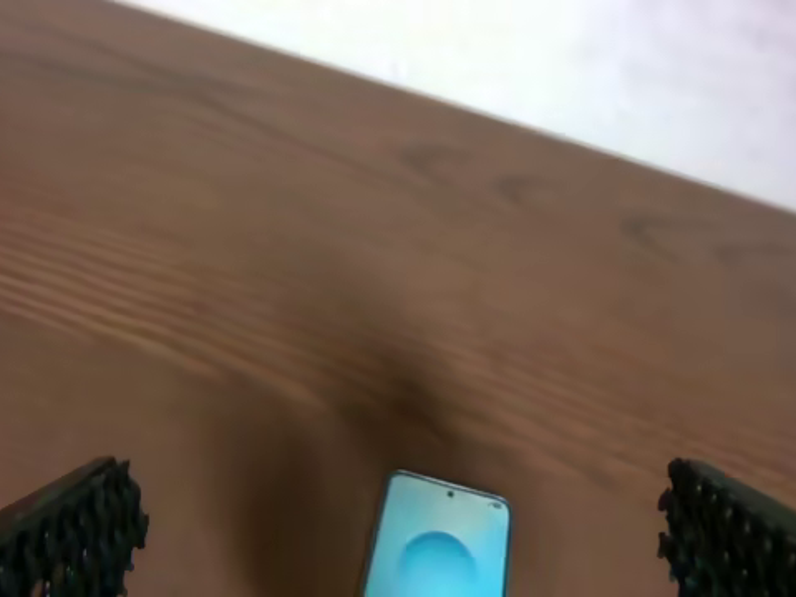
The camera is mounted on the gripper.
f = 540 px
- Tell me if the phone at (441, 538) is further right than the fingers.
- yes
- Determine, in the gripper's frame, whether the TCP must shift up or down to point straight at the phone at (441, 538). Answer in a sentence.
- For pointing at the phone at (441, 538), the required vertical shift in the gripper frame is down.
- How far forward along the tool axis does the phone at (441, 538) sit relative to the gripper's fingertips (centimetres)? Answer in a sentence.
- Measured along the approach axis, the fingertips are short of the phone at (441, 538) by 11.8 cm.
